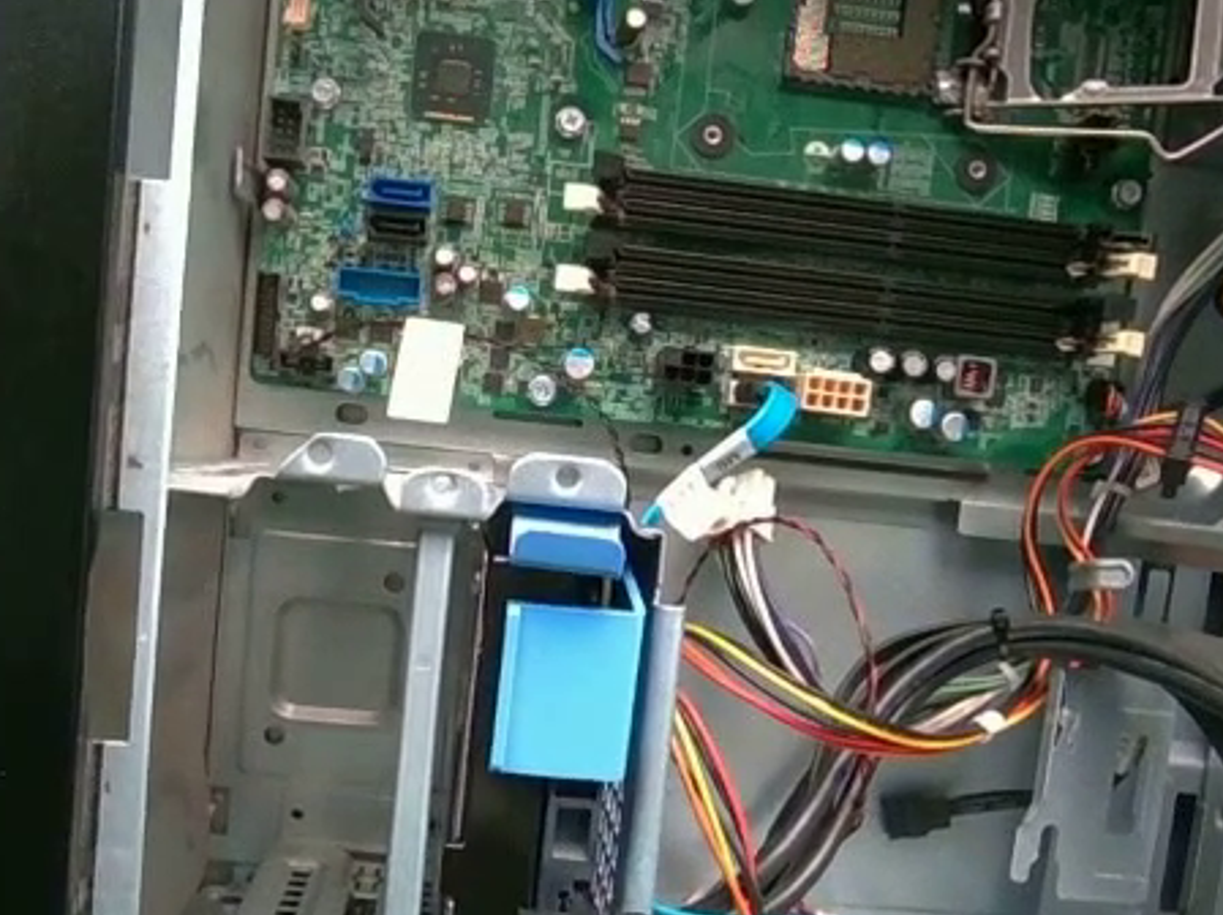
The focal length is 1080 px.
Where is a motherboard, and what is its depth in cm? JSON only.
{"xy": [622, 153], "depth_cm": 29.0}
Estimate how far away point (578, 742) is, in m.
0.162
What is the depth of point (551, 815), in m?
0.167
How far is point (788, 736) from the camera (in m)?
0.324
